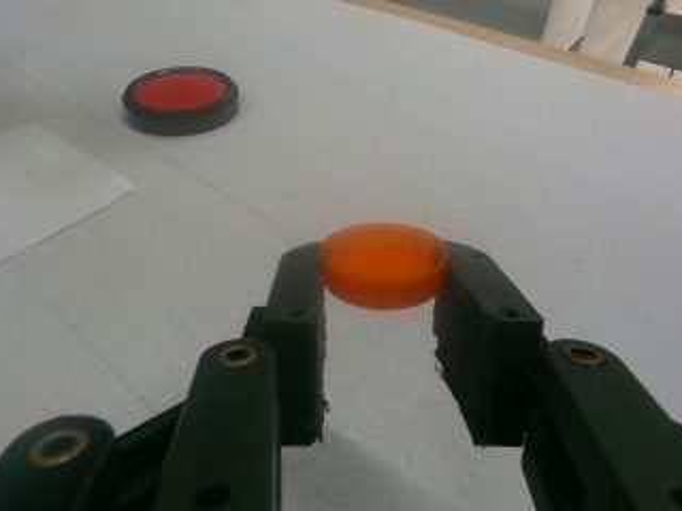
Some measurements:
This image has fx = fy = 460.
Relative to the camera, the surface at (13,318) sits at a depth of 171 millimetres.
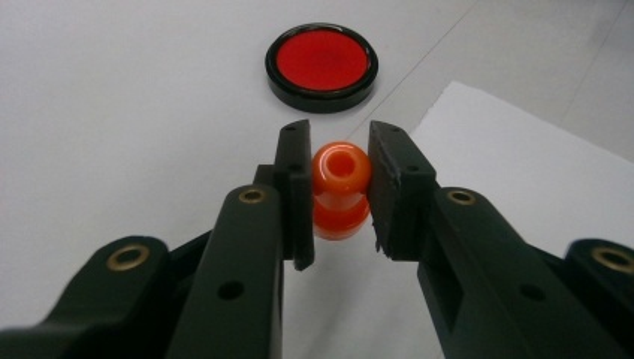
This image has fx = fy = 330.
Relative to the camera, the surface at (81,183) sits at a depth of 162 millimetres.
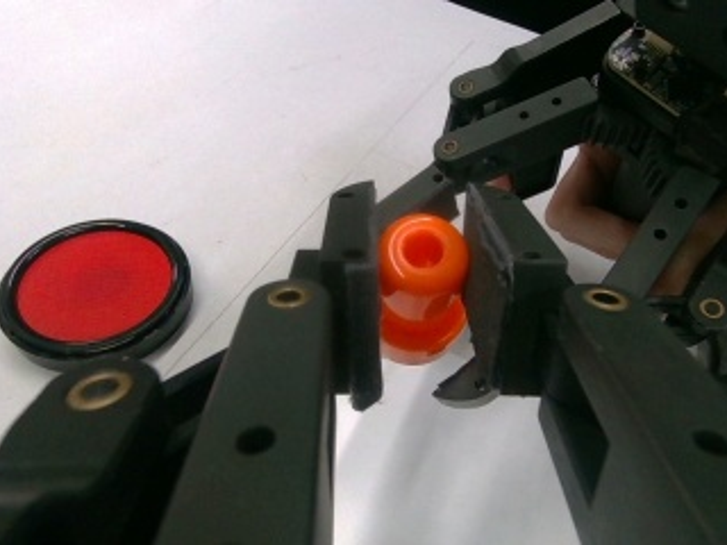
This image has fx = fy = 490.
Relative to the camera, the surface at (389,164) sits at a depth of 289 millimetres.
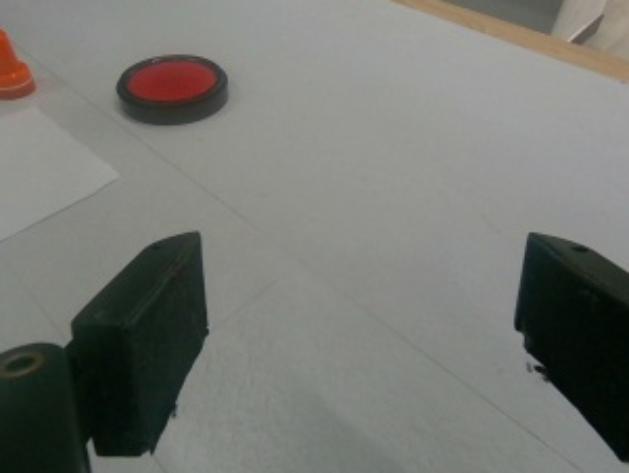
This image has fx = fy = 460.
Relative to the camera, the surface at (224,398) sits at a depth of 159 millimetres.
